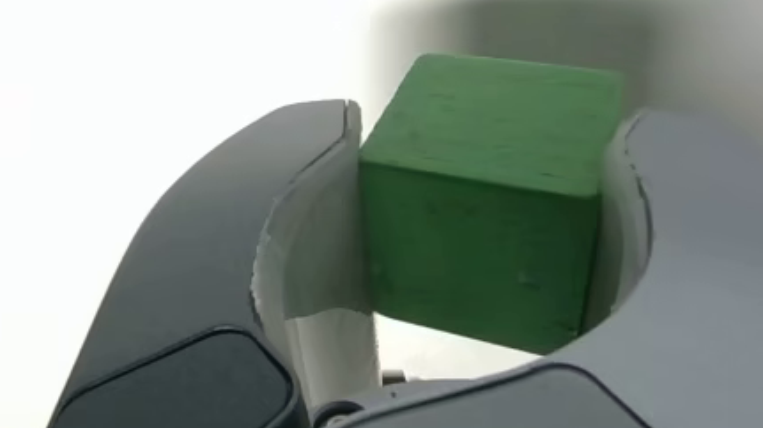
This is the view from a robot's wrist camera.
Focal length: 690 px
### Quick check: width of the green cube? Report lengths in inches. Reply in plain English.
A grasp on the green cube requires a jaw opening of about 1.5 inches.

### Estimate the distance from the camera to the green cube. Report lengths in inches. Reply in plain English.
The distance between the lens and the green cube is 4.3 inches.

